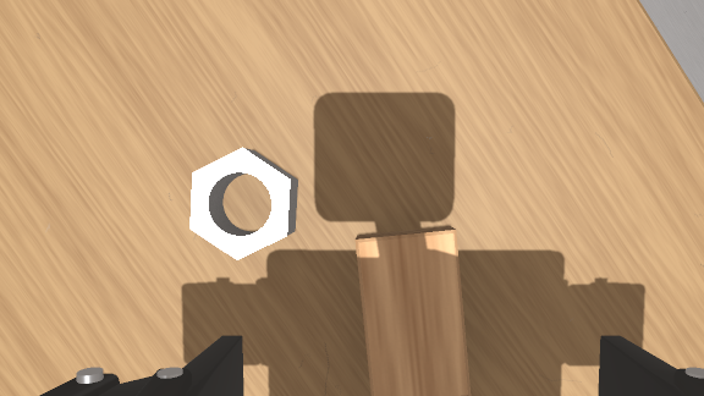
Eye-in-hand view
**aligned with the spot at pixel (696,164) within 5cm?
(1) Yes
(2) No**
(2)

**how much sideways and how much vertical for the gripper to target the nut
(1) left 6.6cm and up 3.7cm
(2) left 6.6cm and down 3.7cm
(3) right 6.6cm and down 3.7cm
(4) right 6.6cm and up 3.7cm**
(1)

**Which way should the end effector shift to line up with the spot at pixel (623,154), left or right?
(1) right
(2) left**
(1)

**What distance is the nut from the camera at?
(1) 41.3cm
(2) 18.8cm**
(2)

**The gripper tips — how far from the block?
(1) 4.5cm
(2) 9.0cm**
(1)

